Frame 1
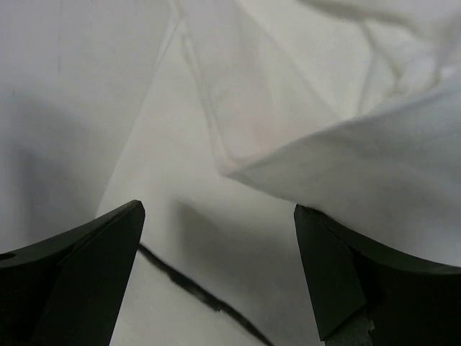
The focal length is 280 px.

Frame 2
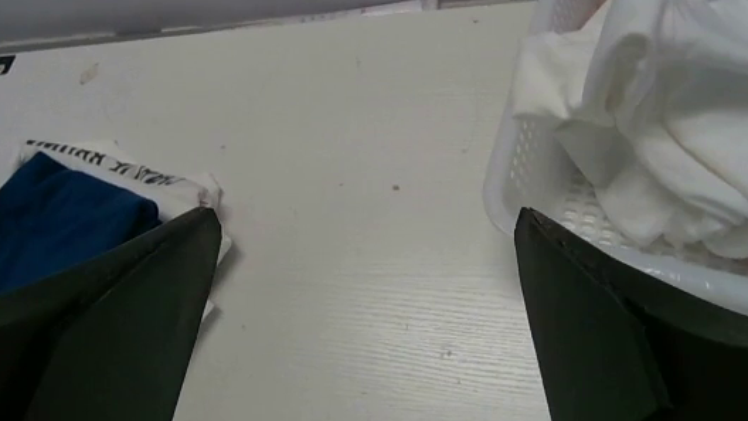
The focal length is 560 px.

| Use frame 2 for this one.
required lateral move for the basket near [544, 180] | Right. |
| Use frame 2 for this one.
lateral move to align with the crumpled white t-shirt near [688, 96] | Right by 7.4 inches. |
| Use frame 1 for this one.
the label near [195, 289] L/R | Left. |
